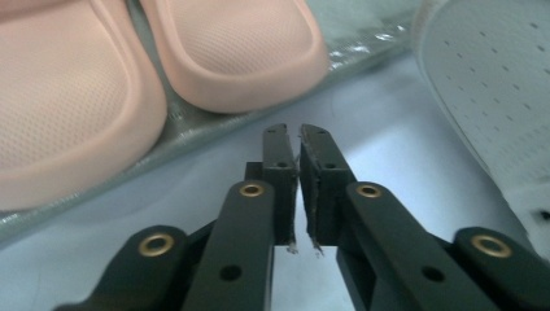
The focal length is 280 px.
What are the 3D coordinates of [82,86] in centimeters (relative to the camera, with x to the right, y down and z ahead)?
(-8.3, -3.0, 12.0)

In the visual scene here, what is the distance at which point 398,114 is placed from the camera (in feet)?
0.545

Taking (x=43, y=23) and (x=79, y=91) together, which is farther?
(x=43, y=23)

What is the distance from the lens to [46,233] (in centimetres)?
12.4

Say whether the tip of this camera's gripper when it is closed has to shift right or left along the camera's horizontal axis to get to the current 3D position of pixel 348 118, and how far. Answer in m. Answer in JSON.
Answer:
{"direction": "right", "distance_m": 0.033}

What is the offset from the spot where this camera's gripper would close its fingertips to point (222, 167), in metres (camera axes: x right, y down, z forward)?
(-0.037, -0.001, 0.031)

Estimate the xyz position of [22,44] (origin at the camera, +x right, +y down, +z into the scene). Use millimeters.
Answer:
(-125, -55, 139)

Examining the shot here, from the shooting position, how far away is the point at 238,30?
0.142 meters

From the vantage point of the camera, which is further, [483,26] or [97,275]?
[97,275]

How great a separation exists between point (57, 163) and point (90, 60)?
0.176 ft

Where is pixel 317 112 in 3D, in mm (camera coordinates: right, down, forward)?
(25, -26, 165)

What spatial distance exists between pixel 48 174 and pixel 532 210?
0.576ft

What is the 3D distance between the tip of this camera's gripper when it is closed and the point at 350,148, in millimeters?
52

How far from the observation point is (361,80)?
7.06 inches

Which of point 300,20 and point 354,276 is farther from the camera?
point 300,20

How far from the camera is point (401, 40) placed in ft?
0.636

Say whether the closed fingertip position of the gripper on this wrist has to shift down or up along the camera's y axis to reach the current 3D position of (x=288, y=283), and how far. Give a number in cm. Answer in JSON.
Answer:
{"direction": "down", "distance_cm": 4.6}

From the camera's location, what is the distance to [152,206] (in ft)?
0.434

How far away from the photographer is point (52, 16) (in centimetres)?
15.7

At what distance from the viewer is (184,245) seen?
6.1 centimetres

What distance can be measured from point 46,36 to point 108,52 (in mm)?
38

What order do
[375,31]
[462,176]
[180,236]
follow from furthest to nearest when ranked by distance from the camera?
[375,31] > [462,176] > [180,236]

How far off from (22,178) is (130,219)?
0.139 ft

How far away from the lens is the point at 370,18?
20.9cm

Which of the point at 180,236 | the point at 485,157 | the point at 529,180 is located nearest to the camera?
the point at 180,236

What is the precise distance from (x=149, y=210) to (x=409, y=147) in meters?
0.138

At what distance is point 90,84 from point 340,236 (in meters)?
0.119
